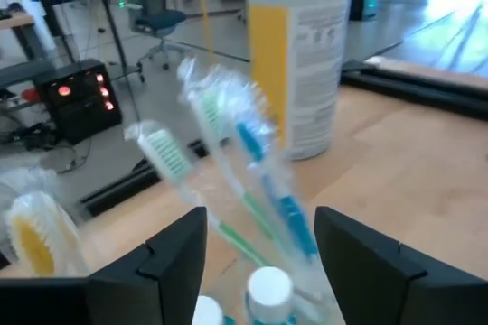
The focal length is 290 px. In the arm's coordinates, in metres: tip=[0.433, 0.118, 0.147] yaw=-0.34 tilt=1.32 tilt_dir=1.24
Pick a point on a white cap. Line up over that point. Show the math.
White cap: at (271, 289)
Where the gripper would land: (260, 301)
Offset right in the picture ≈ 0.006 m
Offset up in the picture ≈ 0.006 m
Picture right, in the arm's axes = (cos(yaw), sin(yaw)) = (cos(-0.34), sin(-0.34)) = (0.943, -0.333)
Picture up, in the arm's axes = (-sin(yaw), cos(yaw)) = (0.333, 0.943)
Move = offset right × picture right + offset up × picture up = 0.006 × (0.943, -0.333) + 0.006 × (0.333, 0.943) = (0.008, 0.004) m
Goal = tip + move = (0.433, 0.118) + (0.008, 0.004) = (0.441, 0.122) m
Length of the move = √(0.008² + 0.004²) = 0.009 m
Lined up before the move (within 0.02 m)? 0.009 < 0.02, so yes
